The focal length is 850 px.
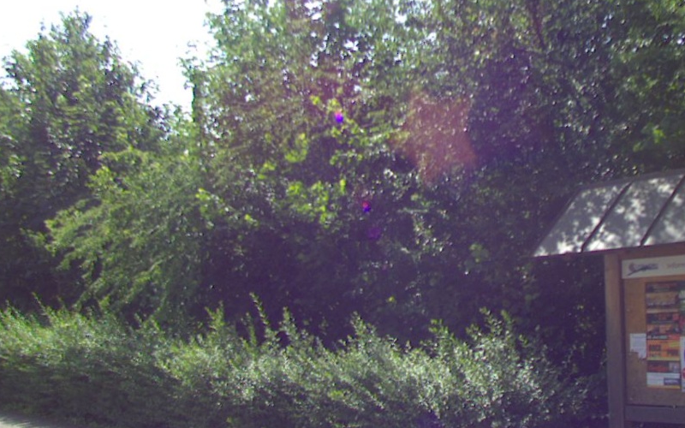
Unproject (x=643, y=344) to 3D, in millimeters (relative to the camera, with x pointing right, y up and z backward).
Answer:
(2430, -1019, -6705)

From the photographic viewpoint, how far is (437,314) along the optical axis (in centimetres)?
1018

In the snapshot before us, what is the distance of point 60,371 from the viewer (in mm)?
11766

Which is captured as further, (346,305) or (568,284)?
(346,305)

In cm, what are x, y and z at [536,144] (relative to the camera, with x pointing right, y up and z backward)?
(209, 72, -918)

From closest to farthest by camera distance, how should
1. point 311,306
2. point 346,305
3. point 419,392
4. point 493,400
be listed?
point 493,400, point 419,392, point 346,305, point 311,306

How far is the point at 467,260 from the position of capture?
403 inches

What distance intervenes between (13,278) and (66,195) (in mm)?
3271

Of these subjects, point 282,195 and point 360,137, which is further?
point 360,137

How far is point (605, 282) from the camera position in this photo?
8.35 meters

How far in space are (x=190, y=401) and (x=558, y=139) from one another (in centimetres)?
472

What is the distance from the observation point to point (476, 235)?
954 centimetres

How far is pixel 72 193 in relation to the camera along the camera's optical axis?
16.8 metres

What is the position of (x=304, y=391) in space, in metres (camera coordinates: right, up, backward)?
(-0.37, -1.66, -8.12)

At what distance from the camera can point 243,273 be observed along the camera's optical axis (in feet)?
38.4

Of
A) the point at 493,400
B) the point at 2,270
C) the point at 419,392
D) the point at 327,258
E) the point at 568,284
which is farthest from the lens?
the point at 2,270

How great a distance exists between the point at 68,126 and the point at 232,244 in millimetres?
10804

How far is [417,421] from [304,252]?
12.6 ft

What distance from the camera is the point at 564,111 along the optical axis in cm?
804

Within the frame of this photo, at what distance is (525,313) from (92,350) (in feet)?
18.1

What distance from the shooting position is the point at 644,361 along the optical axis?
21.9 feet

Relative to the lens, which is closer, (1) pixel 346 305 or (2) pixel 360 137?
(1) pixel 346 305

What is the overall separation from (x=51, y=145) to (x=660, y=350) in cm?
1426
